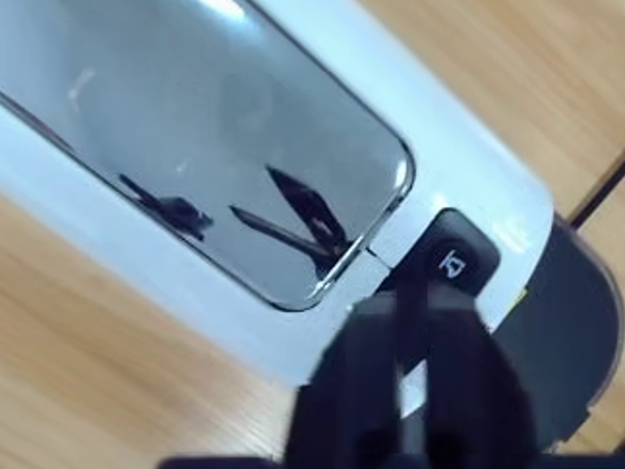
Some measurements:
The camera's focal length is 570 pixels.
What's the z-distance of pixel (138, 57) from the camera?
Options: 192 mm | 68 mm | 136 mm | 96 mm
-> 136 mm
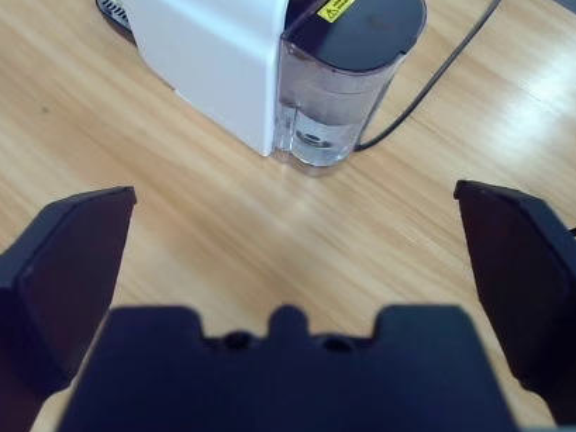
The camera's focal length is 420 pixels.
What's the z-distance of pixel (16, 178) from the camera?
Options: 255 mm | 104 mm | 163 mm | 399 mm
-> 399 mm
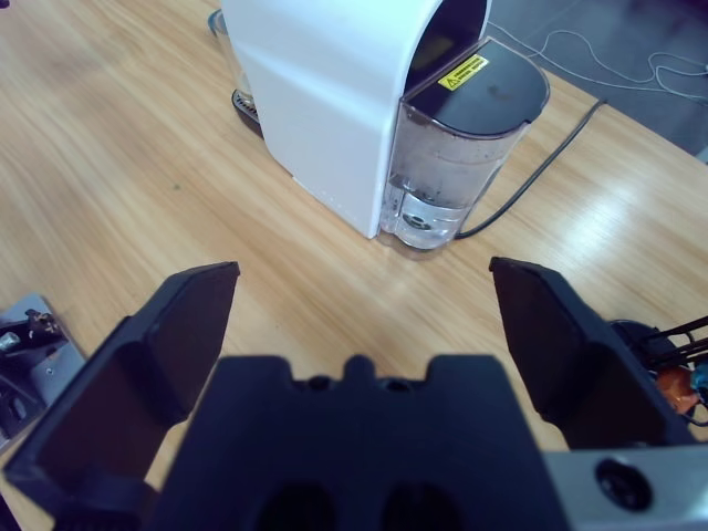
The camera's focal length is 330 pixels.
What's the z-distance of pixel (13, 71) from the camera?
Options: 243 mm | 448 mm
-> 448 mm
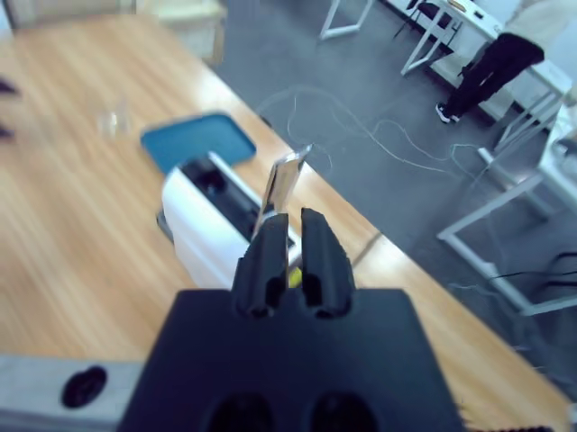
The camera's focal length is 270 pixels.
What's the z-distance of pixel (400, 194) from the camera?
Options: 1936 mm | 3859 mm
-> 1936 mm
